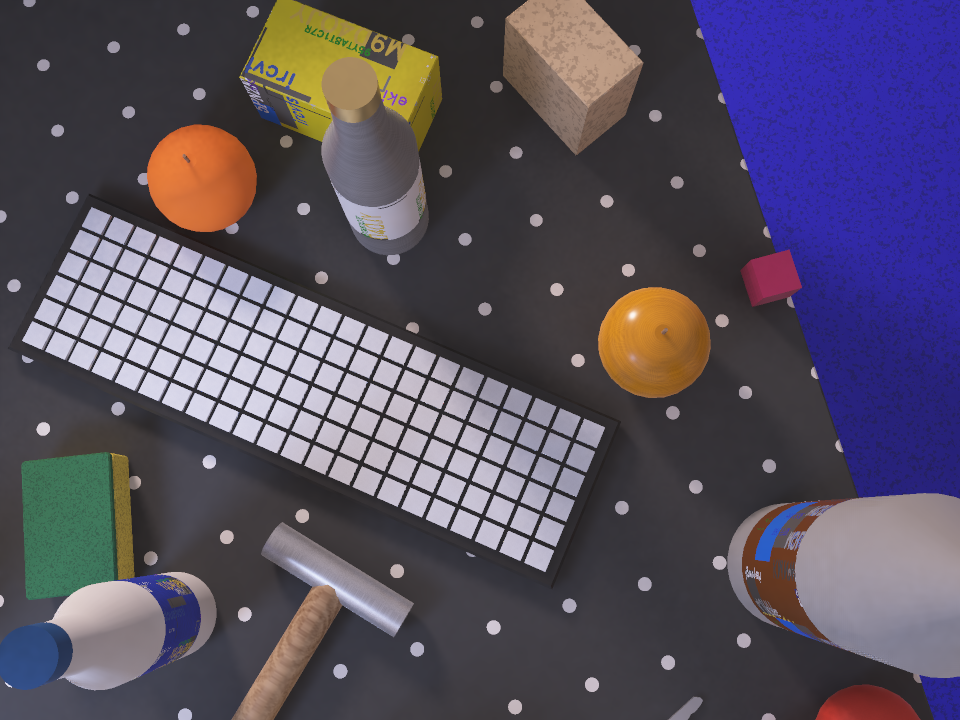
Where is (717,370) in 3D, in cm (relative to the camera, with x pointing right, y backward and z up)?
(17.7, -73.1, -0.8)

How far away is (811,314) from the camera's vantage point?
1.407m

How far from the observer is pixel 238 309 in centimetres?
72.2

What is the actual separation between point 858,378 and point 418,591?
91.0 centimetres

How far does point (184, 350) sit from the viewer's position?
2.363 feet

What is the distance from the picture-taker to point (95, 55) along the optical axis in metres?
0.774

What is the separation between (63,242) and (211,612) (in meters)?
0.296

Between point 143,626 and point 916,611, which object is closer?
point 916,611

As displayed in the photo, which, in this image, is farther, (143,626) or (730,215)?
(730,215)

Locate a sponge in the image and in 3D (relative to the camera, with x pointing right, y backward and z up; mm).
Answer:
(76, 523), at (-277, -675, -112)

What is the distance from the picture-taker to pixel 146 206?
75.3cm

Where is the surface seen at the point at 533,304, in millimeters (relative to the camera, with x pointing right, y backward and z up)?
(40, -740, 42)

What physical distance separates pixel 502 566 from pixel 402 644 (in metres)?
0.091

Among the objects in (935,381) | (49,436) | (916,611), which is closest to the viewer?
(916,611)

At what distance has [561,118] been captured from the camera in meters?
0.729

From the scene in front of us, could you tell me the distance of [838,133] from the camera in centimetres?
145.3

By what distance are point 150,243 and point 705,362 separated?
41.4cm

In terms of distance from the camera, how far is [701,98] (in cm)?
76.7
